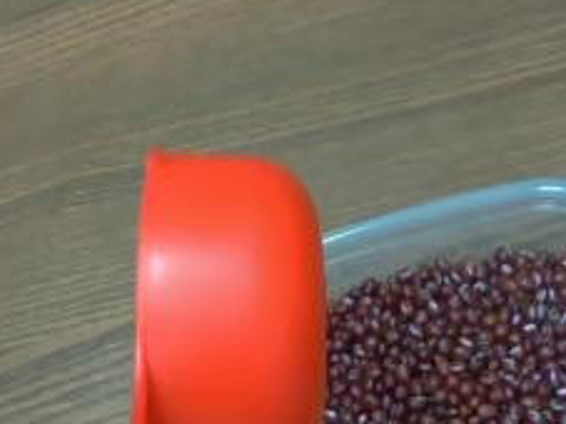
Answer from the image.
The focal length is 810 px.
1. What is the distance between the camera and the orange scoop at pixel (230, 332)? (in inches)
About 3.6 inches from the camera.
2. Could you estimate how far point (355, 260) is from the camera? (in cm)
I'd say 35.5 centimeters.
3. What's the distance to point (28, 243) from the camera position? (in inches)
Roughly 18.0 inches.
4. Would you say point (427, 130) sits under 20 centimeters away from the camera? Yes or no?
no
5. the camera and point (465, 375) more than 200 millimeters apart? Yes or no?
yes
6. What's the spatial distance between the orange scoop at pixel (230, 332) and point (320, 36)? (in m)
They're about 0.434 meters apart.
